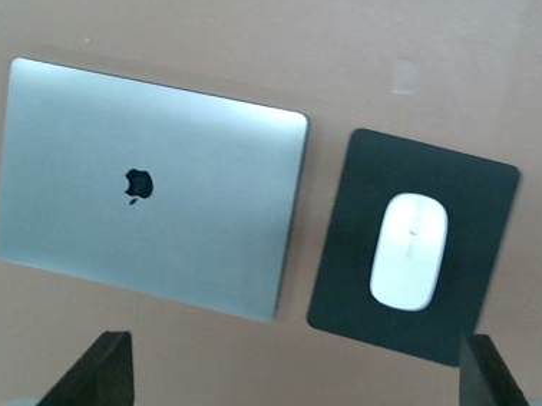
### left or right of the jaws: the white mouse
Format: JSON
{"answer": "right"}

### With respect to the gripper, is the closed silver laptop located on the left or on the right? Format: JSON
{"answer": "left"}

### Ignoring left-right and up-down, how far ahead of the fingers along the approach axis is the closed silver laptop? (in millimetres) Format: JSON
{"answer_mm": 384}

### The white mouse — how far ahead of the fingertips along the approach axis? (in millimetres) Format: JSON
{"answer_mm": 364}

